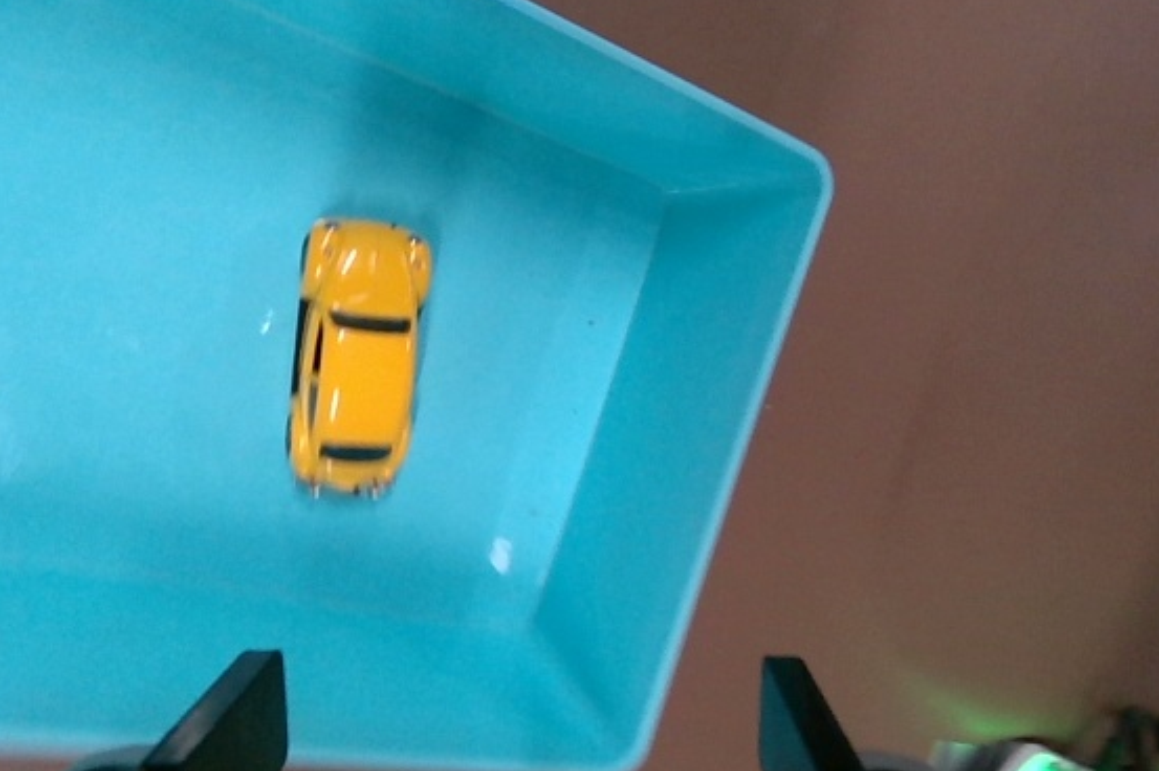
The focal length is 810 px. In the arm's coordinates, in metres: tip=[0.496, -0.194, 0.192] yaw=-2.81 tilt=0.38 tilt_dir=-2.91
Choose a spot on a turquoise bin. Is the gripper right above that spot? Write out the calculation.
Turquoise bin: pixel (168, 65)
Where the gripper would land: (388, 464)
Error right in the image ≈ -0.070 m
Error up in the image ≈ 0.154 m
Image right, in the arm's axes = (cos(yaw), sin(yaw)) = (cos(-2.81), sin(-2.81)) = (-0.946, -0.326)
Image up, in the arm's axes = (-sin(yaw), cos(yaw)) = (0.326, -0.946)
Move = error right * image right + error up * image up = -0.070 * (-0.946, -0.326) + 0.154 * (0.326, -0.946) = (0.116, -0.123) m
Goal = tip + move = (0.496, -0.194) + (0.116, -0.123) = (0.612, -0.317) m
Distance to move = sqrt(0.116^2 + (-0.123)^2) = 0.169 m
Lined up (within 0.02 m)? 0.169 >= 0.02, so no
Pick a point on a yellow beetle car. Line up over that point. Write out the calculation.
Yellow beetle car: pixel (363, 269)
Where the gripper would land: (388, 464)
Error right in the image ≈ -0.006 m
Error up in the image ≈ 0.079 m
Image right, in the arm's axes = (cos(yaw), sin(yaw)) = (cos(-2.81), sin(-2.81)) = (-0.946, -0.326)
Image up, in the arm's axes = (-sin(yaw), cos(yaw)) = (0.326, -0.946)
Move = error right * image right + error up * image up = -0.006 * (-0.946, -0.326) + 0.079 * (0.326, -0.946) = (0.031, -0.073) m
Goal = tip + move = (0.496, -0.194) + (0.031, -0.073) = (0.527, -0.267) m
Distance to move = sqrt(0.031^2 + (-0.073)^2) = 0.079 m
Lined up already (within 0.02 m)? 0.079 >= 0.02, so no
